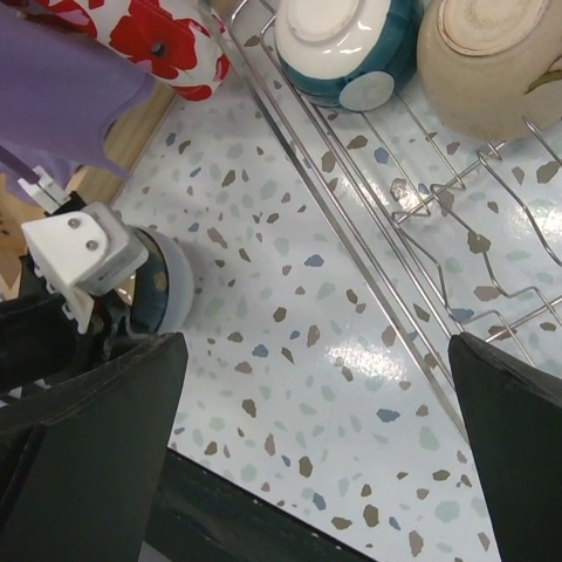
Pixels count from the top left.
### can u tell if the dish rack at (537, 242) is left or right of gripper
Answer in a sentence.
To grasp the dish rack at (537, 242), the jaws have to slide right.

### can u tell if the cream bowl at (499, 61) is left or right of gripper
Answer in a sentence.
To grasp the cream bowl at (499, 61), the jaws have to slide right.

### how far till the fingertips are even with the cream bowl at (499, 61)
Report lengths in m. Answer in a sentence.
Depth-wise, along the approach, the cream bowl at (499, 61) lies in front of the fingers by 0.180 meters.

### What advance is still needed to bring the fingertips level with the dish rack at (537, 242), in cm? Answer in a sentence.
The approach depth from the fingertips to the dish rack at (537, 242) is about 15.3 centimeters.

